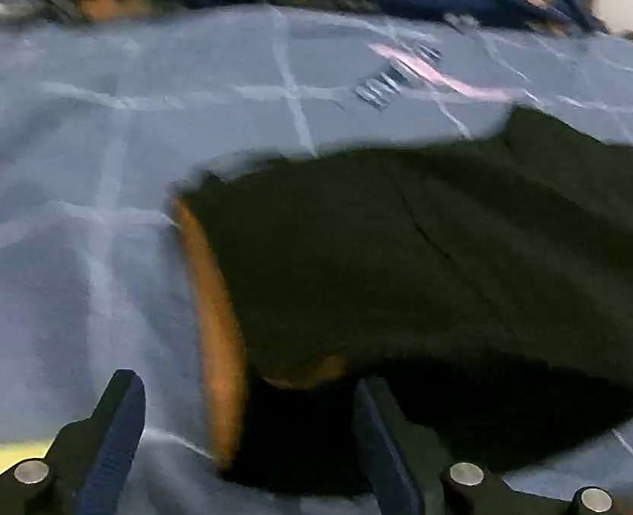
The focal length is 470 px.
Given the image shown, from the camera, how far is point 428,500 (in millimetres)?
72

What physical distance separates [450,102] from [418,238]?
202 millimetres

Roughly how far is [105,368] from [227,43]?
0.29m

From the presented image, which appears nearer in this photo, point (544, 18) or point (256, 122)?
point (256, 122)

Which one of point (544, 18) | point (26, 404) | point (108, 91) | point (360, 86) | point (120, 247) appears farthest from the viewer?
point (544, 18)

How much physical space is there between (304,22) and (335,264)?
0.30 metres

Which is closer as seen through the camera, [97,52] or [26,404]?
[26,404]

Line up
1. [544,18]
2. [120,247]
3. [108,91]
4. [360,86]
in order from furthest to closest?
1. [544,18]
2. [360,86]
3. [108,91]
4. [120,247]

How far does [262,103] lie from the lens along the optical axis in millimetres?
322

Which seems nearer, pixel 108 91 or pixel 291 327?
pixel 291 327

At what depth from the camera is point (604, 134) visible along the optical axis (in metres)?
0.40

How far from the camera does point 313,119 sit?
32.0cm

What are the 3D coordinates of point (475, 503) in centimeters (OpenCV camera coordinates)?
(2.9, 4.1, 6.9)

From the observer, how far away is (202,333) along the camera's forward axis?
0.19m

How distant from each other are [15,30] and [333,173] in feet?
1.28

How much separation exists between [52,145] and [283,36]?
0.23m

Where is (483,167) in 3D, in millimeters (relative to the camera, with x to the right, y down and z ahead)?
(102, -54, 268)

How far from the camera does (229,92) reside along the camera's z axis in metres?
0.33

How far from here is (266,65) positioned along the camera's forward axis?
355mm

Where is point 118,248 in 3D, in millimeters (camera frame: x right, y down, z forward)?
(-95, -4, 210)

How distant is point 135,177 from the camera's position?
25.4 centimetres

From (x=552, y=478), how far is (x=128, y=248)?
0.23 meters

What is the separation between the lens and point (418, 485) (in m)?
0.07
